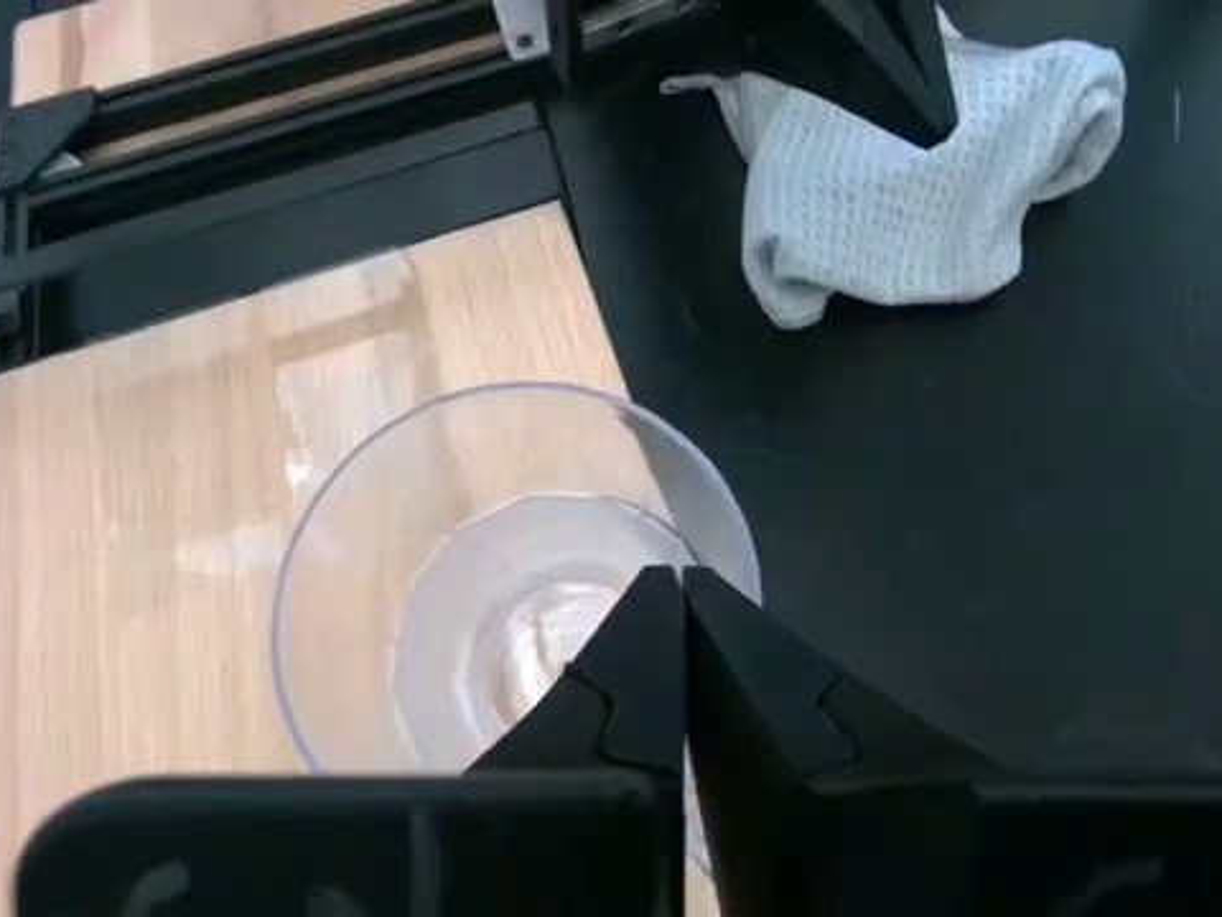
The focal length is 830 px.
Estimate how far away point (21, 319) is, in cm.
42.5
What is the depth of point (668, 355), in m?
0.39
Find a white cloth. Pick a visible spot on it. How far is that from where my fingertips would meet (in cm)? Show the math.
Where the fingertips would meet: pixel (681, 610), depth ≈ 11.0 cm
White cloth: pixel (884, 217), depth ≈ 36.8 cm
Forward = object depth − fingertip depth = 36.8 − 11.0 = 25.8 cm
Right of the fingertips ≈ 11.5 cm
Down from the fingertips ≈ -13.1 cm
Distance = √(forward² + right² + down²) = √(25.8² + 11.5² + (-13.1)²) = 31.1 cm
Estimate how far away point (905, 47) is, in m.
0.25
